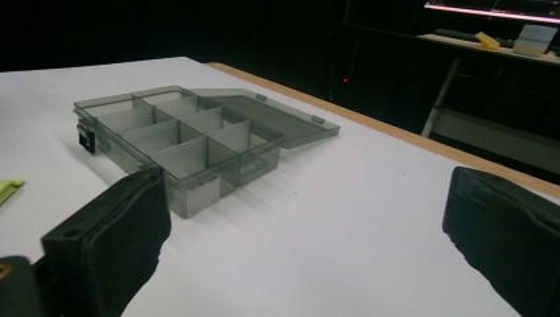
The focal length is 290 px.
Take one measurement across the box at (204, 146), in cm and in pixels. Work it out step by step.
Physical size ≈ 28.8 cm
Edges: (115, 162), (334, 124)
Size in pixels = √((334 - 115)² + (162 - 124)²) = 222 px
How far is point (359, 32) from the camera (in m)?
1.188
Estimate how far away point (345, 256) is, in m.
0.228
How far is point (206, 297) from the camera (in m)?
0.184
